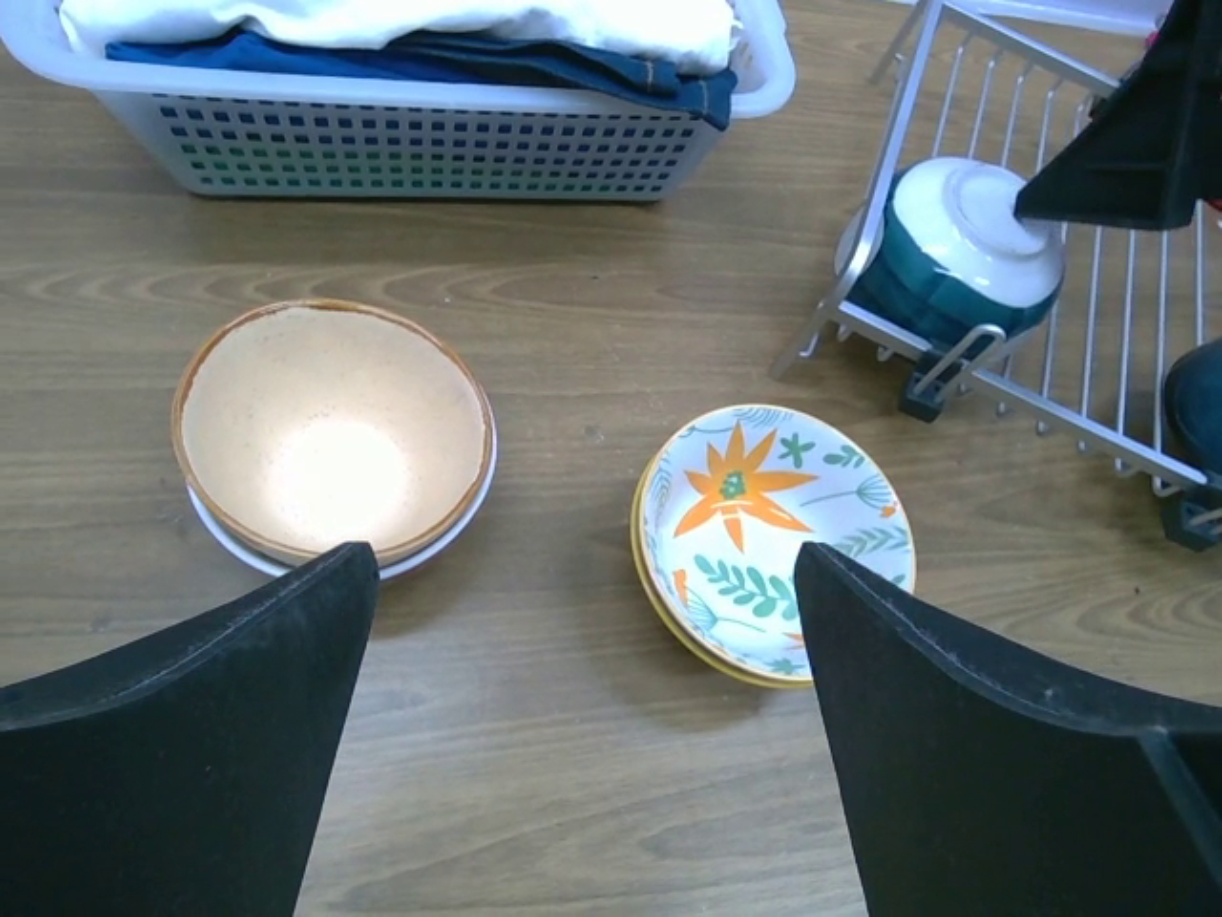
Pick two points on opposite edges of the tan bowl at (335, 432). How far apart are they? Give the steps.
Physical size ≈ 11.2 cm
Opposite edges: (172, 436), (495, 441)
Size in the image = √((495 − 172)² + (441 − 436)²) = 323 px
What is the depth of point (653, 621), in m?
0.350
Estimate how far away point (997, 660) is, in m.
0.086
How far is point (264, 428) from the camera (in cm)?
30.6
